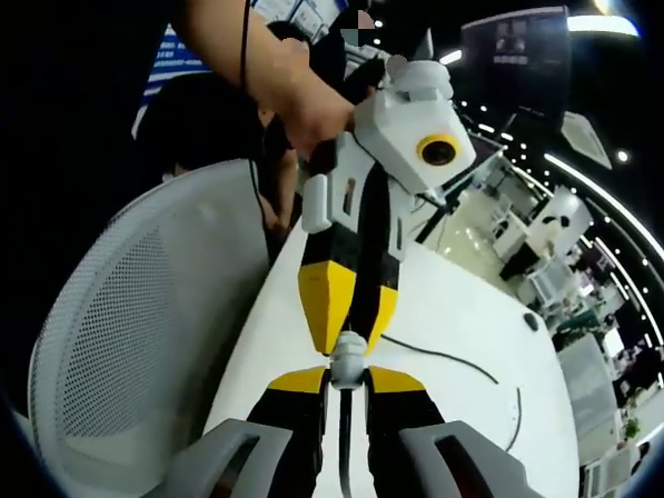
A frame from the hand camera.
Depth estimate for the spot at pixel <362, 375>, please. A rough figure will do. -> 11 centimetres
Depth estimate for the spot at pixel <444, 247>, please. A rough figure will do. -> 282 centimetres
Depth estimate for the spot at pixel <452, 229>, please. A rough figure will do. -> 340 centimetres
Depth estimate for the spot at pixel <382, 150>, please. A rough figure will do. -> 14 centimetres
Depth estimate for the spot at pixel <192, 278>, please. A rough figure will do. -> 26 centimetres
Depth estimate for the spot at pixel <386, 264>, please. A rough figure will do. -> 16 centimetres
